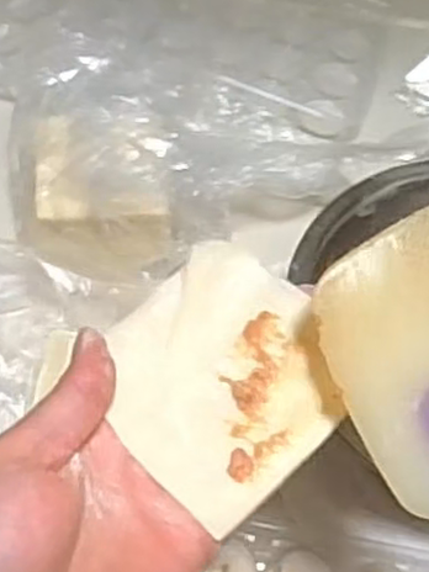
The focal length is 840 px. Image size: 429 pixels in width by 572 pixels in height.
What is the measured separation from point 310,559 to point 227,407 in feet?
0.609

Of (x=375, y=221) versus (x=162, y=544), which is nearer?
(x=162, y=544)

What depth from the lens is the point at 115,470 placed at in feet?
0.869

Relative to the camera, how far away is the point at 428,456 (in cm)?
25.1

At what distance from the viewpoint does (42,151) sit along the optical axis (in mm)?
502

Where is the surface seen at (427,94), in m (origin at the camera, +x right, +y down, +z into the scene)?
(0.157, -0.141, 0.644)

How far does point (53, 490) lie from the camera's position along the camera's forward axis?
0.776ft

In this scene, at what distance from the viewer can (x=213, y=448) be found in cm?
26.7

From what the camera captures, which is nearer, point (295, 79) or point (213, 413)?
point (213, 413)

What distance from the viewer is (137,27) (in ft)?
2.133

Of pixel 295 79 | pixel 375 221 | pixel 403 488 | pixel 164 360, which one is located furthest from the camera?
pixel 295 79

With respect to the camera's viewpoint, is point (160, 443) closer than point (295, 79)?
Yes

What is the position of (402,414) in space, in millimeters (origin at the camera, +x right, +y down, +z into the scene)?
(55, 38, 251)

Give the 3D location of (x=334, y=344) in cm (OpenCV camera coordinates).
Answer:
(3.5, 1.8, 25.2)

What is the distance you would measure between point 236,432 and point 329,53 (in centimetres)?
46.1

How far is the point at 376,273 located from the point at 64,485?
111 mm

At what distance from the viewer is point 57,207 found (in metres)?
0.483

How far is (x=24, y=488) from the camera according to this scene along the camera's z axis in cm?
23.2

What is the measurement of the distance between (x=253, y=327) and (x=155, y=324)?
3.3 cm

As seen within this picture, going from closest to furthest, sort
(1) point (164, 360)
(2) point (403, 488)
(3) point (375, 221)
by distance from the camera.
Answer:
(2) point (403, 488) → (1) point (164, 360) → (3) point (375, 221)

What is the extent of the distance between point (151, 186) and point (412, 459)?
10.53 inches

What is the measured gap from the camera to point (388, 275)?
0.253 m

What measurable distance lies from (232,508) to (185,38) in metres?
0.472
